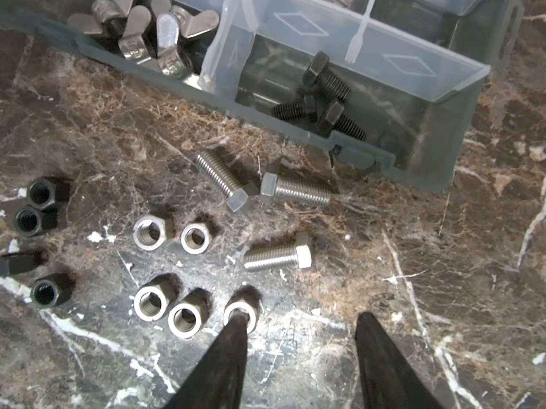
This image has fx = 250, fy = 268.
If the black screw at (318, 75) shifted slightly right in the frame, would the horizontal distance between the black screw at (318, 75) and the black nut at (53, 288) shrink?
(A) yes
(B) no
(B)
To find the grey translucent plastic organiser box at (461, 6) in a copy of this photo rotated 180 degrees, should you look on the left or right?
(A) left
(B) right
(A)
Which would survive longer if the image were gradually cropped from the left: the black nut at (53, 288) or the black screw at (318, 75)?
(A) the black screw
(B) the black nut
(A)
